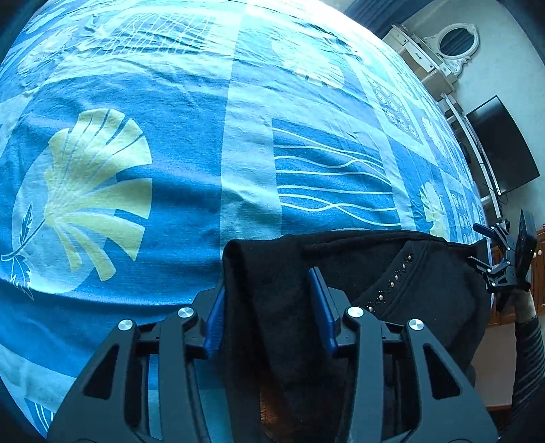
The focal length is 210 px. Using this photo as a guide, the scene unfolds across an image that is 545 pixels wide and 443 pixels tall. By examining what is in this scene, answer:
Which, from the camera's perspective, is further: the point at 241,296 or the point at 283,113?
the point at 283,113

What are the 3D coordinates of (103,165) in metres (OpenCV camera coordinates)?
(-0.108, -0.035, 0.098)

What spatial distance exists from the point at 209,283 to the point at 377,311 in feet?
0.402

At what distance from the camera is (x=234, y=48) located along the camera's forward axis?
0.607 ft

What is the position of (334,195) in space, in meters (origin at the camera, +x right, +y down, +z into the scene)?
(0.051, -0.020, 0.167)

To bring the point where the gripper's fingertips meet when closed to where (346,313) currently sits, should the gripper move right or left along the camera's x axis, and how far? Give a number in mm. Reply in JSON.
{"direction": "right", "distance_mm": 30}

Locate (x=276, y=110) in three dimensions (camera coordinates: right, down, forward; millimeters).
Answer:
(4, -99, 171)

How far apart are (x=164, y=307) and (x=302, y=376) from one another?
0.081m

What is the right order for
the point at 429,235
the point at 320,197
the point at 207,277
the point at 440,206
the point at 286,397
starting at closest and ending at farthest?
the point at 286,397 < the point at 207,277 < the point at 320,197 < the point at 429,235 < the point at 440,206

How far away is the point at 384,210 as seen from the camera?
19.0cm

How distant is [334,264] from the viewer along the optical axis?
0.135 m

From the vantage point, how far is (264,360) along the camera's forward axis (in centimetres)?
9.0

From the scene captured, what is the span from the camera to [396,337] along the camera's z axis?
62 mm

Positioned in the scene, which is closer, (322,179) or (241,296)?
(241,296)

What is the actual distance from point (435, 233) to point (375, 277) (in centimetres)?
18.1

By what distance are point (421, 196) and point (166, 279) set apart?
1.037ft

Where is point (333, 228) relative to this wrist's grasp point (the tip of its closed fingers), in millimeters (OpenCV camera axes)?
(47, -28, 24)

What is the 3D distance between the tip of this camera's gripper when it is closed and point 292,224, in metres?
0.036

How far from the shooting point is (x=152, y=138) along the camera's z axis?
0.387 ft

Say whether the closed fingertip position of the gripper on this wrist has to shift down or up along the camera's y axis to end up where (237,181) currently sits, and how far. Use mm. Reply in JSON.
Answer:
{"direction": "up", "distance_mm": 60}

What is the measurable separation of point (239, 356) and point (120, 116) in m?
0.175

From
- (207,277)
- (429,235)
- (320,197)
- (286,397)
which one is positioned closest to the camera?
(286,397)

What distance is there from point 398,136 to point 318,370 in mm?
342

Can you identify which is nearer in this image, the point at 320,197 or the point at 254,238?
the point at 254,238

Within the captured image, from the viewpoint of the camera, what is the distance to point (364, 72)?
334 millimetres

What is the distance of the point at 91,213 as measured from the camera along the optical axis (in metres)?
0.089

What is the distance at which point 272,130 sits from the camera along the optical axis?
0.161m
